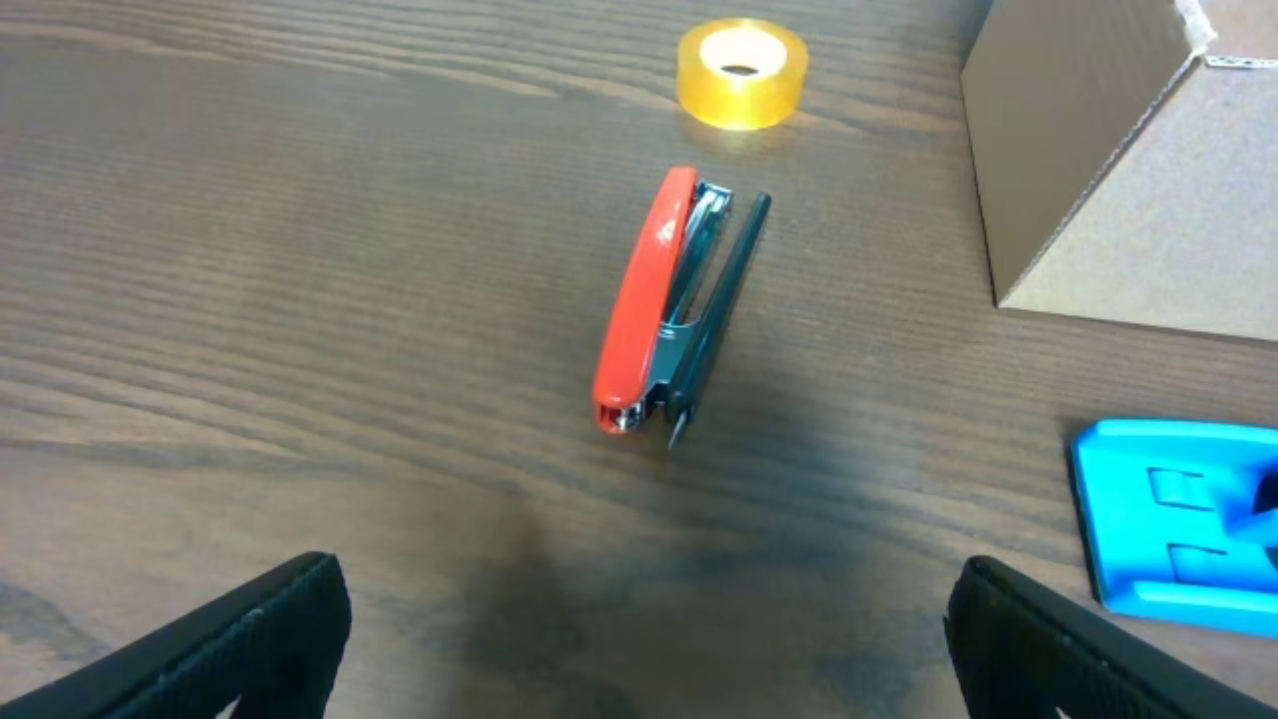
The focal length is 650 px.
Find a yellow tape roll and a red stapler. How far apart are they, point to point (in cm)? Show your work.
Yellow tape roll: at (743, 56), depth ≈ 28.1 cm
Red stapler: at (659, 356), depth ≈ 19.6 cm
Difference in the image plane ≈ 13.7 cm
Depth difference = 28.1 − 19.6 = 8.5 cm
Distance = √(difference in the image plane² + depth difference²) = √(13.7² + 8.5²) = 16.1 cm
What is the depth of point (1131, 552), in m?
0.175
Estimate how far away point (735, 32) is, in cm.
28.0
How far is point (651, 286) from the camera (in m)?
0.205
